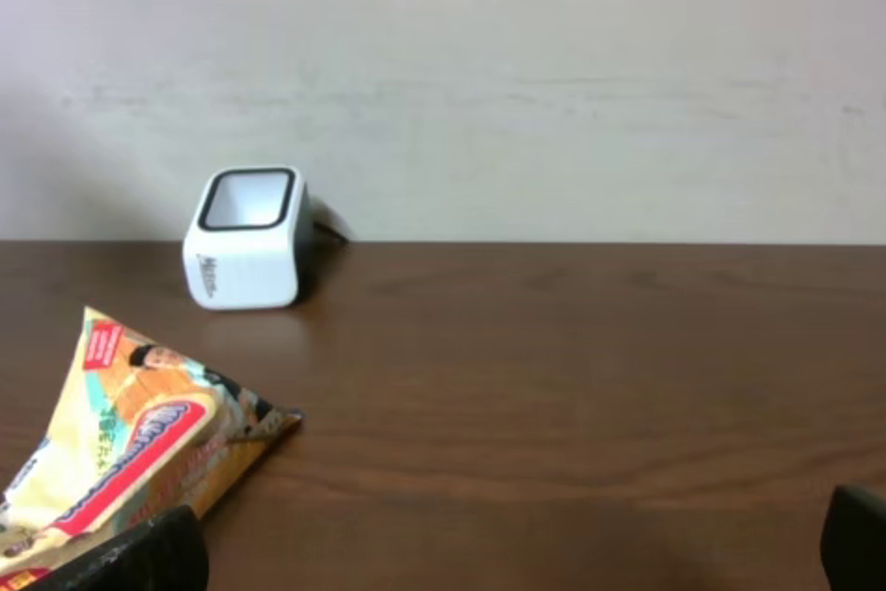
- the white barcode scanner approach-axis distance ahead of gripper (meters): 0.380
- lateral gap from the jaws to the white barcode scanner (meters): 0.198 to the left
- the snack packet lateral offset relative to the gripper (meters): 0.164 to the left
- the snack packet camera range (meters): 0.288
